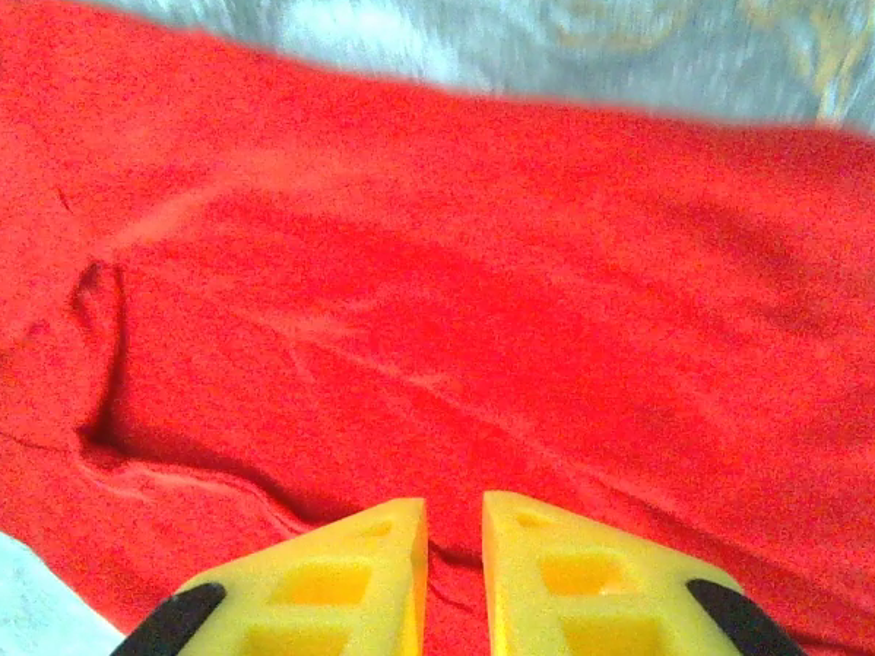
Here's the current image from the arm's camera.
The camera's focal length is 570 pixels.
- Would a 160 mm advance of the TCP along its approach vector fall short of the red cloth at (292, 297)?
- No.
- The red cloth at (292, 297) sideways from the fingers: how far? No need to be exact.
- 2 in left.
